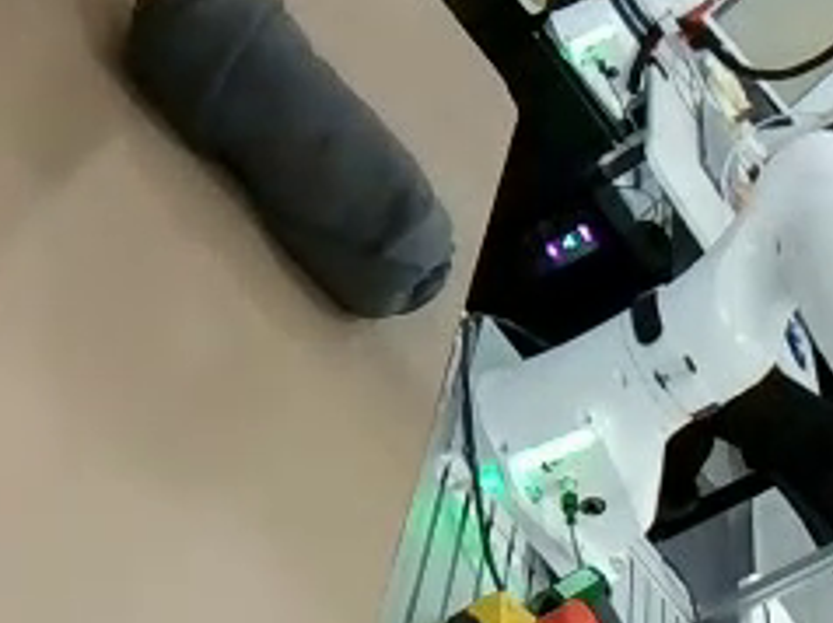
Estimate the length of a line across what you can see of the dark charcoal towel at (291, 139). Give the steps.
Actual span ≈ 7.1 cm
Endpoints: (243, 184), (348, 87)
Apparent span = √((348 − 243)² + (184 − 87)²) = 143 px
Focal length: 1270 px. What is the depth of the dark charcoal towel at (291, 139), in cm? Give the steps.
Distance = focal length × actual span / apparent span = 1270 × 7.1 / 143 = 63.1 cm
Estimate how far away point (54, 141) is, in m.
0.527
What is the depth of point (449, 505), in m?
0.975
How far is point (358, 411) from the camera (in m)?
0.630
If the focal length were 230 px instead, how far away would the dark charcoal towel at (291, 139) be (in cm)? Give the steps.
Distance = focal length × actual span / apparent span = 230 × 7.1 / 143 = 11.4 cm
